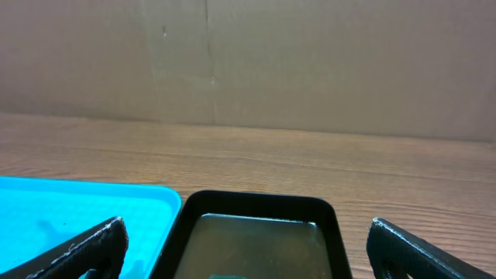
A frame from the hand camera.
Locate a black tray with one point. If it isn't there, say "skip".
Answer: [260, 204]
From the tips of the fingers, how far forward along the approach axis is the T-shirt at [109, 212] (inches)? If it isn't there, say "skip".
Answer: skip
